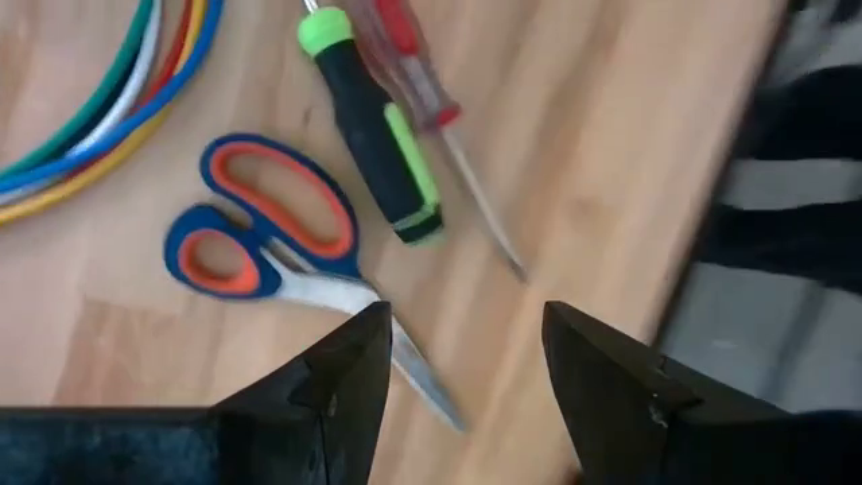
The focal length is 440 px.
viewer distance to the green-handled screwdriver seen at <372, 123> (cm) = 18.9
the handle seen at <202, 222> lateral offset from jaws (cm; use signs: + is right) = -11.5
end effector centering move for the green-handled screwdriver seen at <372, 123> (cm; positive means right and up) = -3.7, 4.1
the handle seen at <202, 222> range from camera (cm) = 19.7
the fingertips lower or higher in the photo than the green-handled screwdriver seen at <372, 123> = lower
